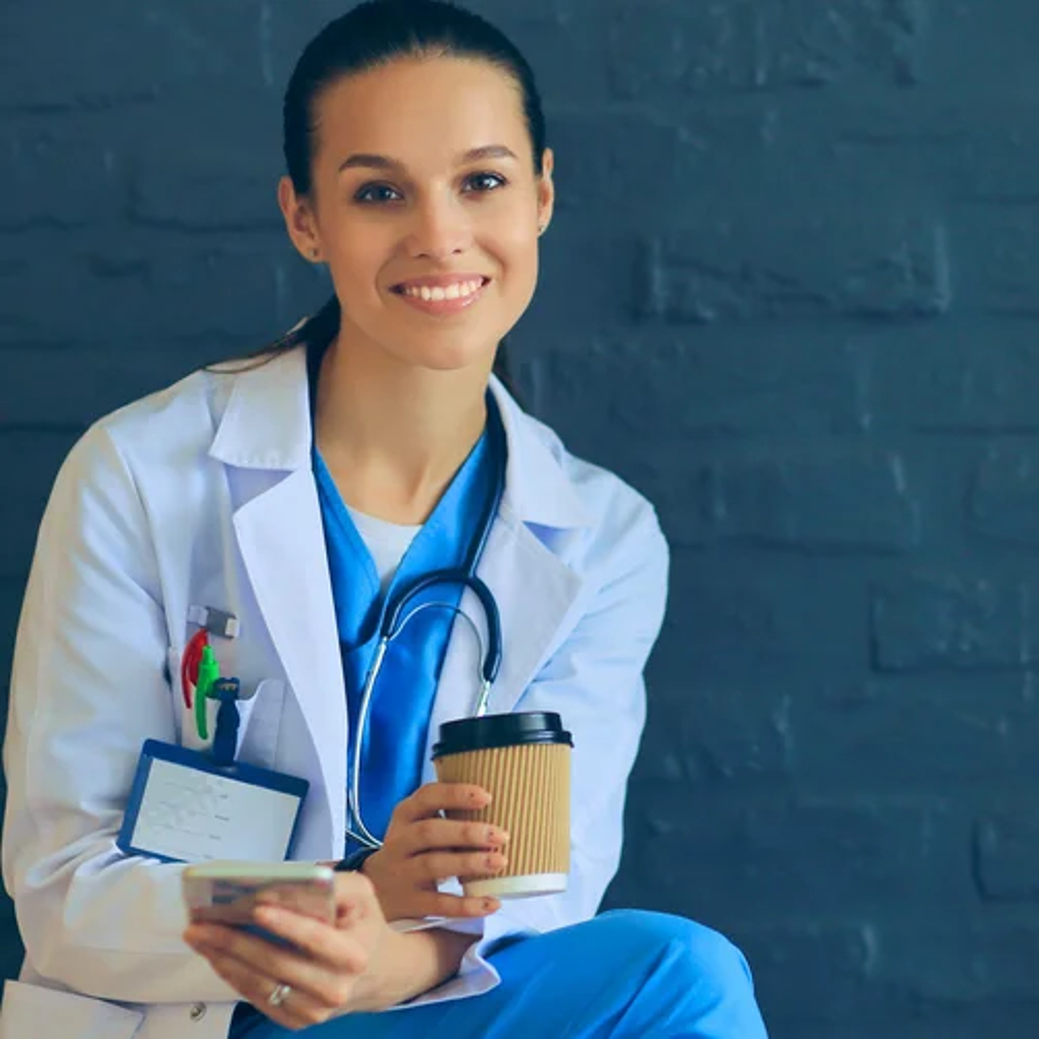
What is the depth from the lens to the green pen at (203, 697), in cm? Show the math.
Edges: (213, 649), (197, 736)
Real size parallel to the image plane ≈ 5.1 cm
Apparent size = sqrt((213 - 197)^2 + (736 - 649)^2) = 88 px
Focal length ≈ 2960 px
Depth = focal length * real size / apparent size = 2960 * 5.1 / 88 = 171.5 cm
